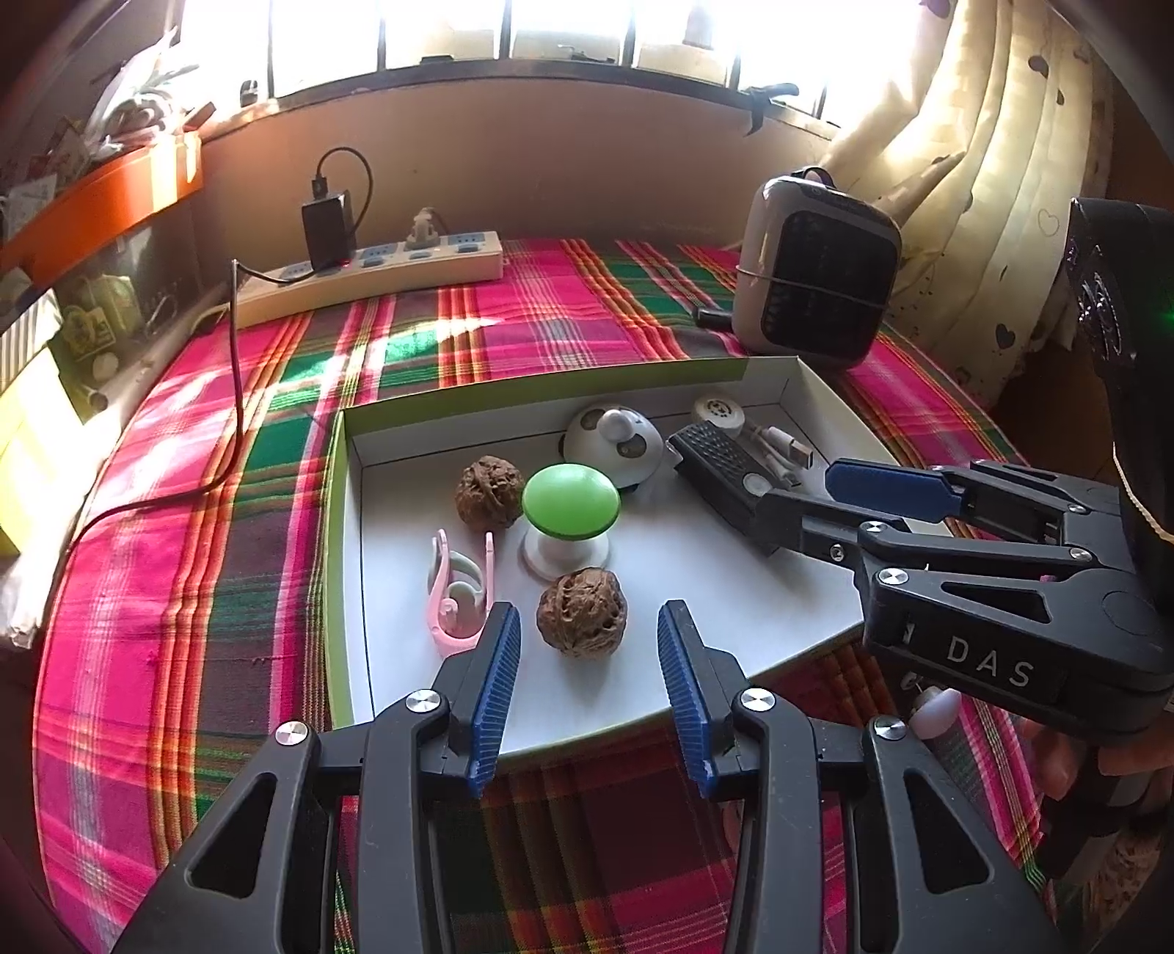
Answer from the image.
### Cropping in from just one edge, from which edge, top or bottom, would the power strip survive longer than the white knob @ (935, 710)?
bottom

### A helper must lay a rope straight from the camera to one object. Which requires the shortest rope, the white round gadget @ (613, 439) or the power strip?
the white round gadget

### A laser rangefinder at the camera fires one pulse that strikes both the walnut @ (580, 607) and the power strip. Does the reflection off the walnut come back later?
no

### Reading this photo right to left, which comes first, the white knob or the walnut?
the white knob

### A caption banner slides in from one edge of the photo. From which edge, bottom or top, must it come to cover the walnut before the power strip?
bottom

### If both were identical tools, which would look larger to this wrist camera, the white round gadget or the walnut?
the walnut

